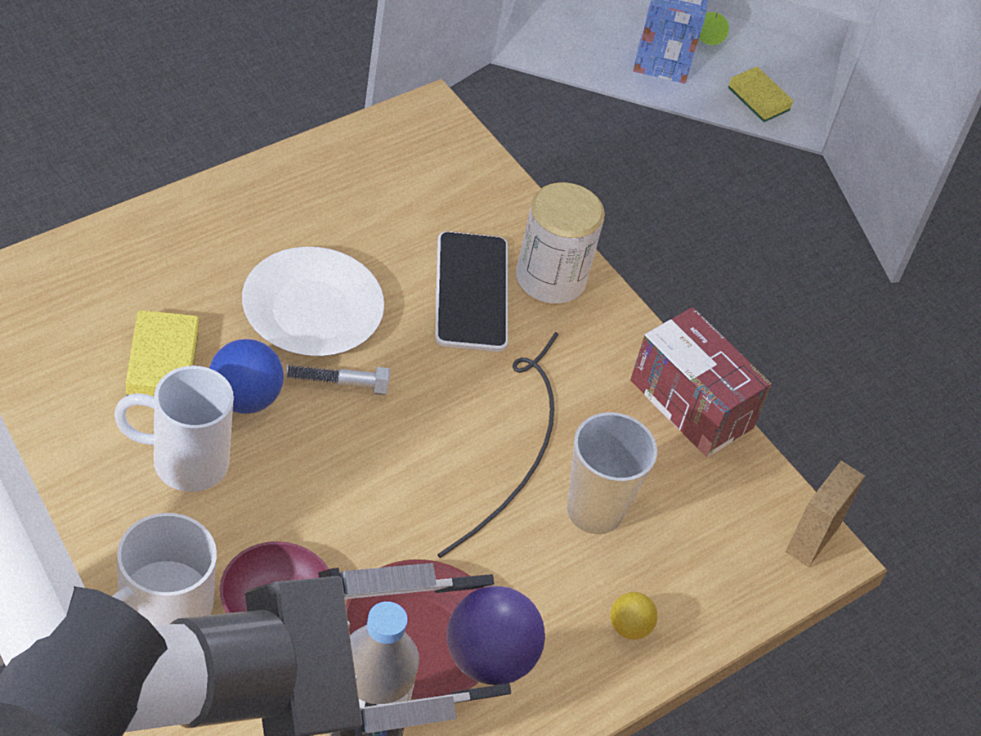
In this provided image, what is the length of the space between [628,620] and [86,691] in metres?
0.749

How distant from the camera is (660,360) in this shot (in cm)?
190.2

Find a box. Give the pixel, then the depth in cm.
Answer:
[825, 513], 178.7 cm

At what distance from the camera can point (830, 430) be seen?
3.006 metres

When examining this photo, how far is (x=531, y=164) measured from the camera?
3271 millimetres

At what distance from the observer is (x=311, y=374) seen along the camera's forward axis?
6.199ft

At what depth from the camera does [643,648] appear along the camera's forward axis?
176.9 centimetres

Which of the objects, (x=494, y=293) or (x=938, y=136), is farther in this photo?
(x=938, y=136)

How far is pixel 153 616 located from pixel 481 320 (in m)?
0.485

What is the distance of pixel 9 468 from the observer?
114.9 centimetres

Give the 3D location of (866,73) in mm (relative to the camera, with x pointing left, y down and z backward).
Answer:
(-614, -481, -3191)

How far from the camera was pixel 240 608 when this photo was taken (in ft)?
5.674

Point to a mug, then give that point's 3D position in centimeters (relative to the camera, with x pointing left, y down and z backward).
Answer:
(182, 444), at (27.5, 6.8, -174.9)

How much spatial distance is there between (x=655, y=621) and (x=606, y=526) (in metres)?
0.116

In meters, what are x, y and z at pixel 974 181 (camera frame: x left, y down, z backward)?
(-0.840, -0.324, -3.398)

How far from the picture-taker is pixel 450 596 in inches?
69.39

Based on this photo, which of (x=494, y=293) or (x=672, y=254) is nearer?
(x=494, y=293)

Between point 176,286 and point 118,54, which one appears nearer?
point 176,286

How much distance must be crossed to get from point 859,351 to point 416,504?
1450 millimetres
